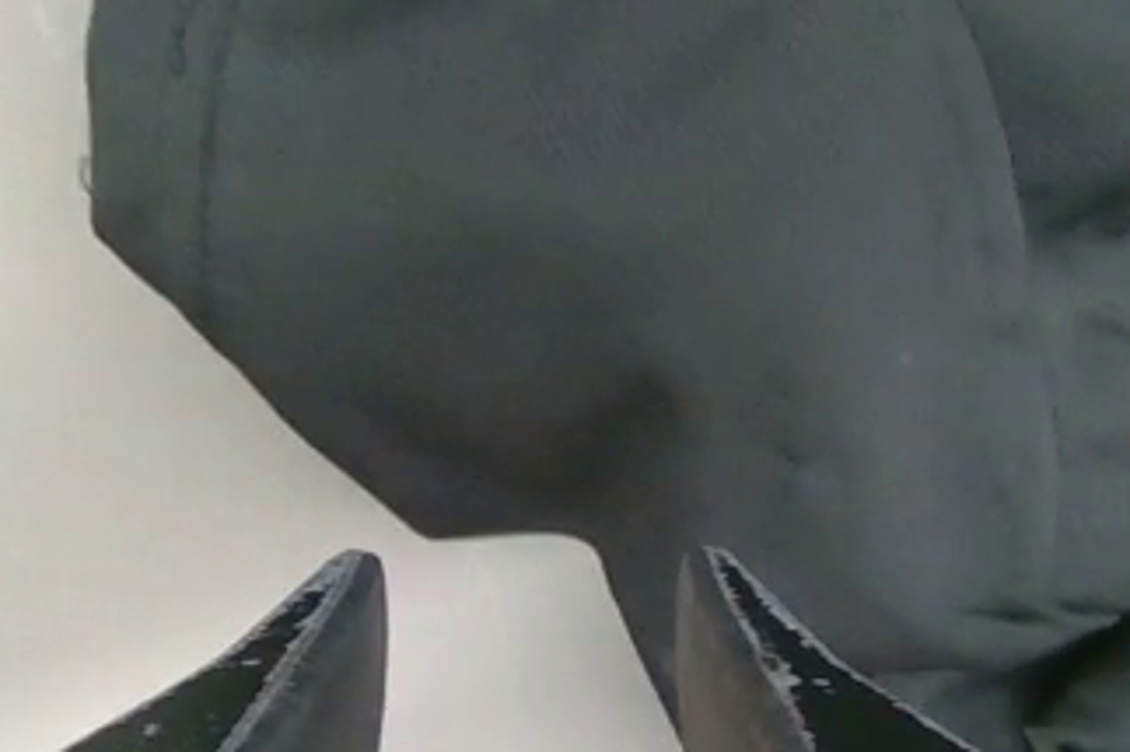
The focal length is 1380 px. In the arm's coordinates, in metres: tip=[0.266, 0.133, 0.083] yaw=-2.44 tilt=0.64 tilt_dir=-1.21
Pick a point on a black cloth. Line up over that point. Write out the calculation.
Black cloth: pixel (956, 85)
Going straight down, the gripper lands at: (435, 430)
Offset right in the picture ≈ 0.082 m
Offset up in the picture ≈ 0.051 m
Picture right, in the arm's axes = (cos(yaw), sin(yaw)) = (cos(-2.44), sin(-2.44)) = (-0.764, -0.645)
Picture up, in the arm's axes = (-sin(yaw), cos(yaw)) = (0.645, -0.764)
Move = offset right × picture right + offset up × picture up = 0.082 × (-0.764, -0.645) + 0.051 × (0.645, -0.764) = (-0.030, -0.092) m
Goal = tip + move = (0.266, 0.133) + (-0.030, -0.092) = (0.236, 0.041) m
Distance to move = √((-0.030)² + (-0.092)²) = 0.097 m
Already lined up (within 0.02 m)? 0.097 ≥ 0.02, so no
